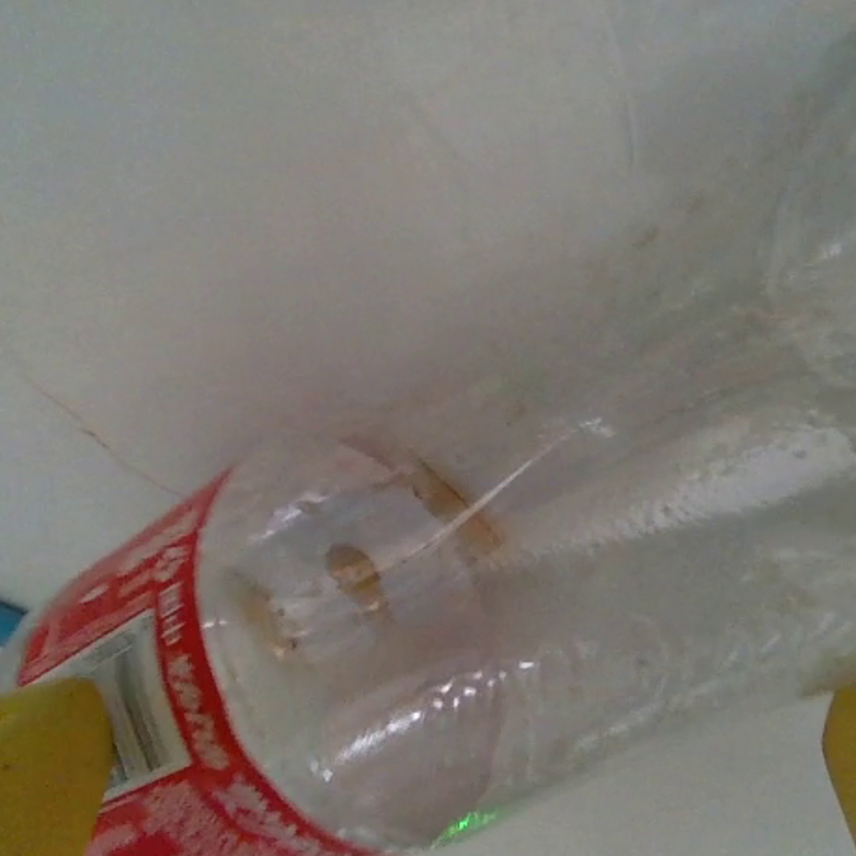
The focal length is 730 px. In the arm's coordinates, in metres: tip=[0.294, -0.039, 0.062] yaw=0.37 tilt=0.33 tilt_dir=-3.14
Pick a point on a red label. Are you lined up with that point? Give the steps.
Red label: pixel (194, 817)
Going straight down, the gripper lands at: (465, 716)
Offset right in the picture ≈ -0.031 m
Offset up in the picture ≈ -0.010 m
Picture right, in the arm's axes = (cos(yaw), sin(yaw)) = (cos(0.37), sin(0.37)) = (0.932, 0.362)
Picture up, in the arm's axes = (-sin(yaw), cos(yaw)) = (-0.362, 0.932)
Move = offset right × picture right + offset up × picture up = -0.031 × (0.932, 0.362) + (-0.010) × (-0.362, 0.932) = (-0.025, -0.021) m
Target = tip + move = (0.294, -0.039) + (-0.025, -0.021) = (0.269, -0.060) m
Length of the move = √((-0.025)² + (-0.021)²) = 0.033 m
Lined up (within 0.02 m)? 0.033 ≥ 0.02, so no
